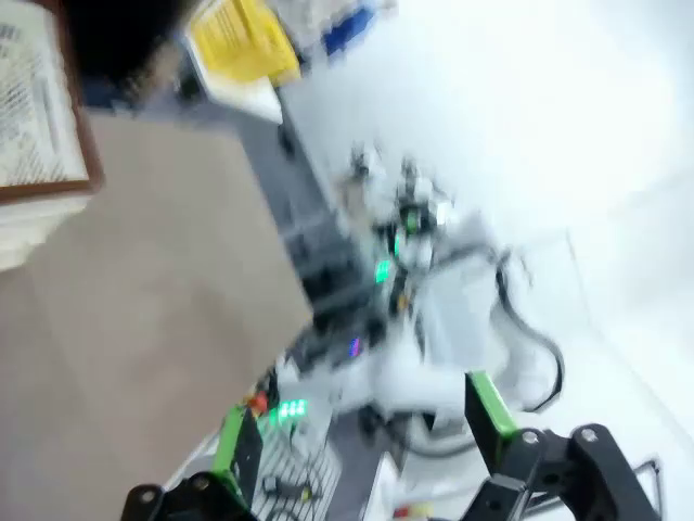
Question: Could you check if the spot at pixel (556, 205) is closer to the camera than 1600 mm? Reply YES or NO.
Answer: NO

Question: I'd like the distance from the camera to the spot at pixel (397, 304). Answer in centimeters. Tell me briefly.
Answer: The depth of the spot at pixel (397, 304) is 310.0 cm.

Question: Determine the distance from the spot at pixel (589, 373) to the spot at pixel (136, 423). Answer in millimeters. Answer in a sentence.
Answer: The spot at pixel (136, 423) lies at a distance from the spot at pixel (589, 373) of about 3724 mm.

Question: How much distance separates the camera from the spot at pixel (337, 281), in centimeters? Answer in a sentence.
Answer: The spot at pixel (337, 281) has a depth from the camera of 303.2 cm.

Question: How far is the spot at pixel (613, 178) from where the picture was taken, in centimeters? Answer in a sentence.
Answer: The distance between the lens and the spot at pixel (613, 178) is 366.9 cm.

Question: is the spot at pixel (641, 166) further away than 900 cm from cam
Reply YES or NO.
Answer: NO

